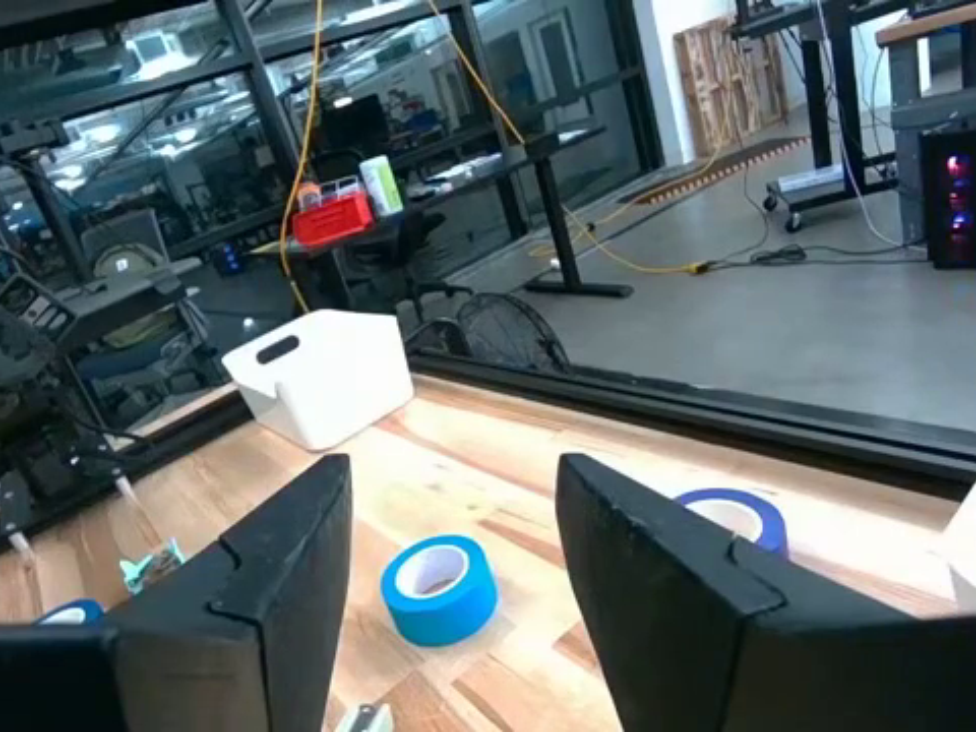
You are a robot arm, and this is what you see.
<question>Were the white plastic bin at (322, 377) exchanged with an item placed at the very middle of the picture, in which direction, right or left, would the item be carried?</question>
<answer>left</answer>
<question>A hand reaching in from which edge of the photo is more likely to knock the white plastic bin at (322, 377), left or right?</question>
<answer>left</answer>
